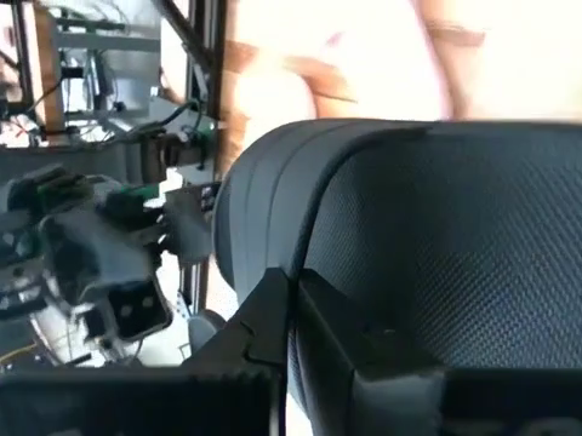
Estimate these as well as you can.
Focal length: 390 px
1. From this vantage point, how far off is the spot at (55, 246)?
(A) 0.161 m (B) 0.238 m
B
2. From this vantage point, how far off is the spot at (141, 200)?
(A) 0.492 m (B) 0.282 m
B
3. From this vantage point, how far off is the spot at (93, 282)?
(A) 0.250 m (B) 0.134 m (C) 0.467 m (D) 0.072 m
A
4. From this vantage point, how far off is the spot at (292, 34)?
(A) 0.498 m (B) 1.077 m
A
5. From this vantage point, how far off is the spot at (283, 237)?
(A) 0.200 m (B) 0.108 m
B
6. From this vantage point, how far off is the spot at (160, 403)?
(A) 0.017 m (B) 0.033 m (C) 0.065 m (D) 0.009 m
B
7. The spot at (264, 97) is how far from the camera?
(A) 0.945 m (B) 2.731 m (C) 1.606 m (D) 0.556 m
D
